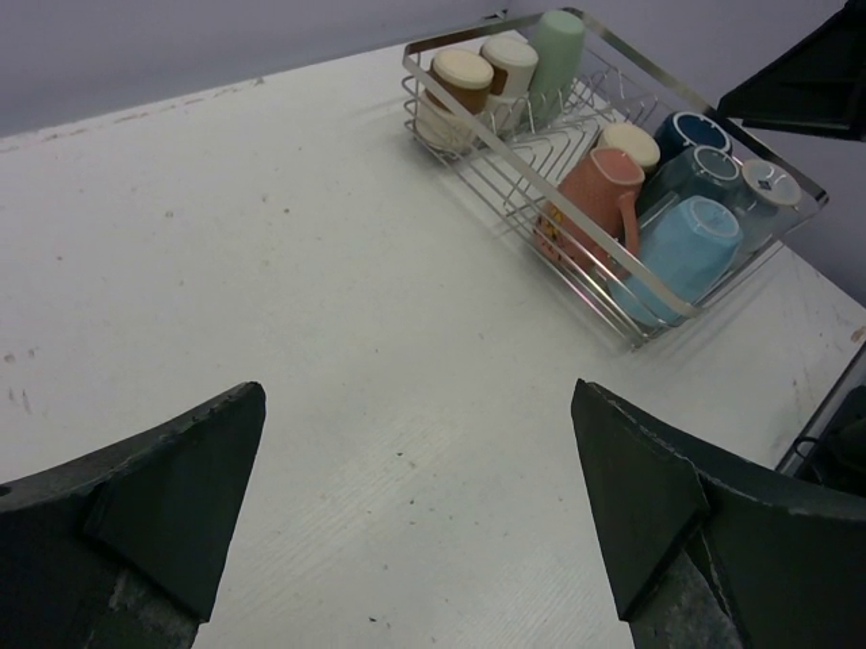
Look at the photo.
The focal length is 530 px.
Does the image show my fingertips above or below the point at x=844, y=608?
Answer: Above.
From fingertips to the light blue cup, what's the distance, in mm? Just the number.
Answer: 385
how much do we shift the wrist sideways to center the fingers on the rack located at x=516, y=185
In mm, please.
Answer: 87 right
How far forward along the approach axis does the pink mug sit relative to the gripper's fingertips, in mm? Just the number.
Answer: 330
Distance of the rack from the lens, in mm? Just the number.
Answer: 538
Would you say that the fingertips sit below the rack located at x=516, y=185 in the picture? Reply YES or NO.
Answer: YES.
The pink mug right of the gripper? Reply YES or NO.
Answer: YES.
